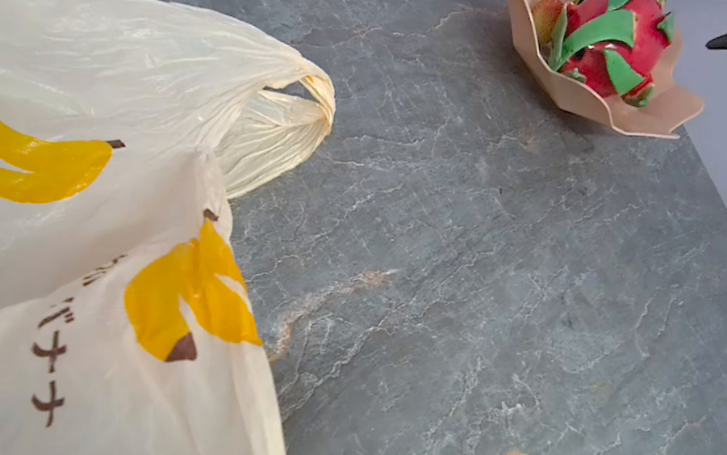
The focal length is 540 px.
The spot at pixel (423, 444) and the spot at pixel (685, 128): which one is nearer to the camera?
The spot at pixel (423, 444)

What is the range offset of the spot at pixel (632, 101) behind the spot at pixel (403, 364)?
About 21.7 cm

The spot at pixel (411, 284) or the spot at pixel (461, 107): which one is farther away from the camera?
The spot at pixel (461, 107)

